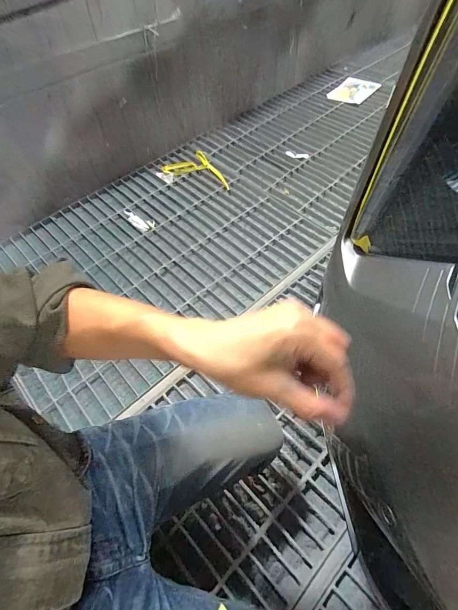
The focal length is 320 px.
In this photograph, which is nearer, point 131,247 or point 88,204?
point 131,247

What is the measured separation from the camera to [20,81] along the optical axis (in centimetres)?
99.3

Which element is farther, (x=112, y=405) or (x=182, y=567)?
(x=112, y=405)

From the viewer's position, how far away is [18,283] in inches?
11.93

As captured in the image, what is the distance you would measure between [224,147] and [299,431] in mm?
1354

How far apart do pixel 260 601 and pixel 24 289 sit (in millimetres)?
717

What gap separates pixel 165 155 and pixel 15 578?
1.588 m

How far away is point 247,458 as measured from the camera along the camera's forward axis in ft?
1.697

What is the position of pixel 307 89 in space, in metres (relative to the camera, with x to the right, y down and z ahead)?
(0.496, -1.374, 2.025)

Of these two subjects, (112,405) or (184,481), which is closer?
(184,481)

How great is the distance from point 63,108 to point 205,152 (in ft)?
2.107

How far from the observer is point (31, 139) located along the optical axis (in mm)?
1100

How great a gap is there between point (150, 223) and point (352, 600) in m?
1.266

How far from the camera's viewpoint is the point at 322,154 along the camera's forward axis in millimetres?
1508

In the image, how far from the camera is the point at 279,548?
0.662 meters

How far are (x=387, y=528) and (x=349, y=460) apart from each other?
99 mm

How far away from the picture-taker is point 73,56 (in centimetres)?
104.0

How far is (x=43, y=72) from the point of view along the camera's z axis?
1.013m

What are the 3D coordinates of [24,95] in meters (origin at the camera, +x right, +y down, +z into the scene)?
(-0.659, -0.674, 1.018)

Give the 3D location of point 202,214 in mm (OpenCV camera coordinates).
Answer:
(-115, -385, 1349)

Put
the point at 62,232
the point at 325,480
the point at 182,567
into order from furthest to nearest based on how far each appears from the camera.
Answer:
the point at 62,232 > the point at 325,480 > the point at 182,567

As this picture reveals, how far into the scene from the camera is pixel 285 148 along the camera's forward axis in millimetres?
1552

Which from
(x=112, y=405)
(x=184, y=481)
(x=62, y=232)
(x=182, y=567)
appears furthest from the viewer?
(x=62, y=232)
